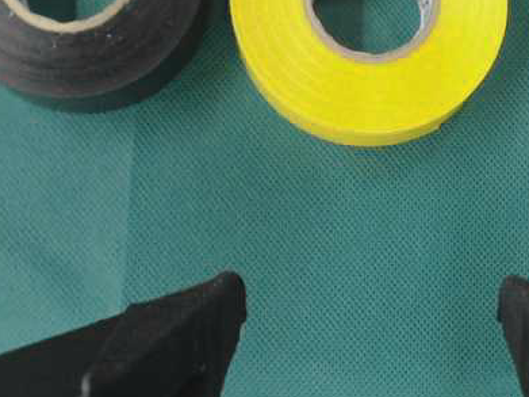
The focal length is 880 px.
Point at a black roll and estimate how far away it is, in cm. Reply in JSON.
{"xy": [102, 63], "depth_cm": 22.4}
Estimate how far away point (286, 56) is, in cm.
22.7
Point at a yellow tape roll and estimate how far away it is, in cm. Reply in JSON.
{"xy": [345, 96], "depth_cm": 22.8}
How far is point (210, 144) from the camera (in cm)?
24.3
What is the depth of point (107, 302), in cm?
23.8
